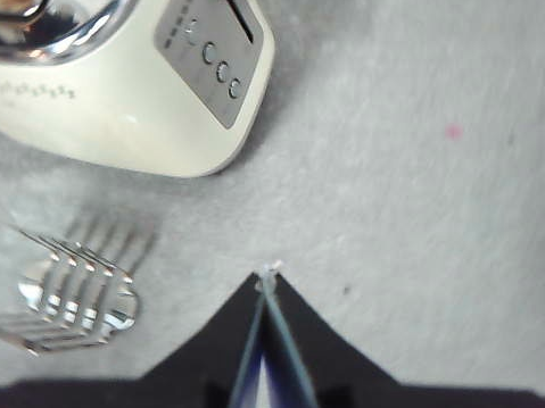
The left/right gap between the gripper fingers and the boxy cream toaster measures seven centimetres to the left.
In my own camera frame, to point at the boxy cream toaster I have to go up.
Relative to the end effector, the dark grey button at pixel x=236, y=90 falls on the left.
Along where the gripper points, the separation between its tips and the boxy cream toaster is sixteen centimetres.
